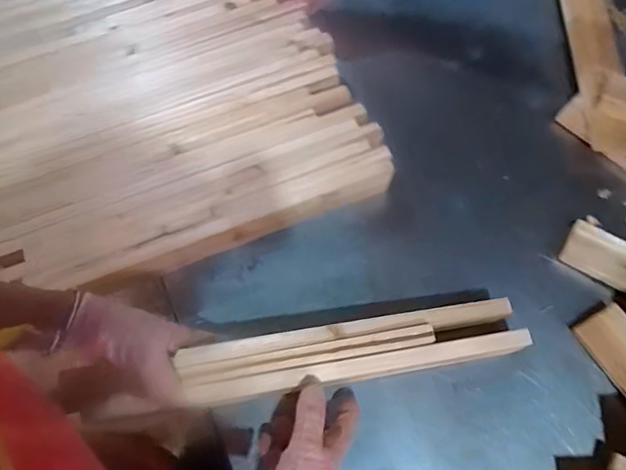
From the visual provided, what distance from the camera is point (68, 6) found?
75.6 centimetres

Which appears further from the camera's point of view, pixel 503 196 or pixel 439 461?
pixel 503 196

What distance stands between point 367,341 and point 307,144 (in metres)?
0.276

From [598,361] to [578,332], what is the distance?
0.129 ft

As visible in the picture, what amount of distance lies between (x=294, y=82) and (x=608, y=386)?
1.863 ft

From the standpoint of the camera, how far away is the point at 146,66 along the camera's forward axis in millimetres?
703

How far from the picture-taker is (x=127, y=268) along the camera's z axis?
59.2cm

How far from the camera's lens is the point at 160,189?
62.1cm

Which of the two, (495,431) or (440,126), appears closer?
(495,431)

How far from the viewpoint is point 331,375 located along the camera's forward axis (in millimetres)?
516

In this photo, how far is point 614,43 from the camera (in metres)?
0.758

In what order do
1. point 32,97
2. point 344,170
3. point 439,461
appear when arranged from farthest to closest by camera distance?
point 32,97
point 344,170
point 439,461

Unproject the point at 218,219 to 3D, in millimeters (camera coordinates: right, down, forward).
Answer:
(-120, -20, 605)

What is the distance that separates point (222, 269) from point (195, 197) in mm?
105

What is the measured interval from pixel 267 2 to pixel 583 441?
2.426 feet

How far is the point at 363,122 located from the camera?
655 millimetres

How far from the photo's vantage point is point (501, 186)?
683 mm

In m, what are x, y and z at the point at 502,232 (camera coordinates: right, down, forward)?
(0.263, -0.003, 0.659)

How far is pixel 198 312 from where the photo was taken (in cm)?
61.8

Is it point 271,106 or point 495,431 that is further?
point 271,106

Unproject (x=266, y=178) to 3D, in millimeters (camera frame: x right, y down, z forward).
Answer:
(-61, -74, 625)

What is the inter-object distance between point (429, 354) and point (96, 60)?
62.9cm

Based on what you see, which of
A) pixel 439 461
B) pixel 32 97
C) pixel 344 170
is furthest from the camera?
pixel 32 97
